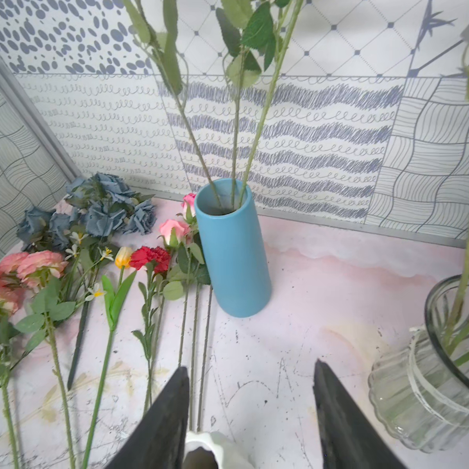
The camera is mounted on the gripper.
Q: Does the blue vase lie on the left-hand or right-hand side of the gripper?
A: Left.
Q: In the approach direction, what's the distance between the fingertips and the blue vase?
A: 20.9 cm.
